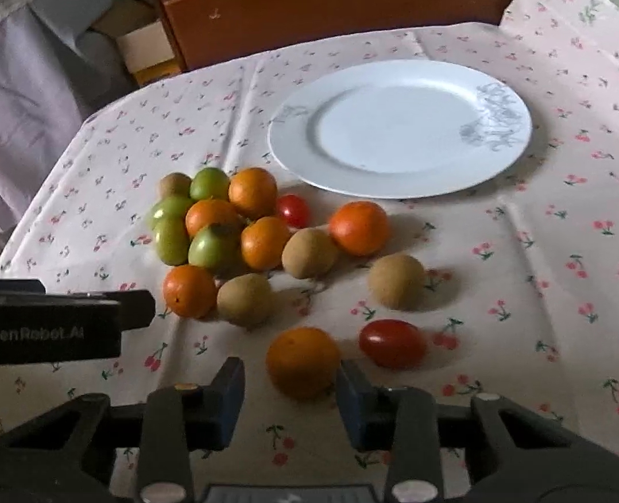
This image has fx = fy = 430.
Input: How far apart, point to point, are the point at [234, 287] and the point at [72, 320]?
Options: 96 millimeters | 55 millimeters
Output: 96 millimeters
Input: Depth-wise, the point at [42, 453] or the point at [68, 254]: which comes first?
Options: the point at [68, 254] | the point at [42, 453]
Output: the point at [42, 453]
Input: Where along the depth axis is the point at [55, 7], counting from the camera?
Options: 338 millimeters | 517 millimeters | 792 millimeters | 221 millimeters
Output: 517 millimeters
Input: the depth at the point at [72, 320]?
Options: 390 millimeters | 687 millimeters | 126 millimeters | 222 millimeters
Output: 126 millimeters
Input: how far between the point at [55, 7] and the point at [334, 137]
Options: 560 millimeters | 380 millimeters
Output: 560 millimeters
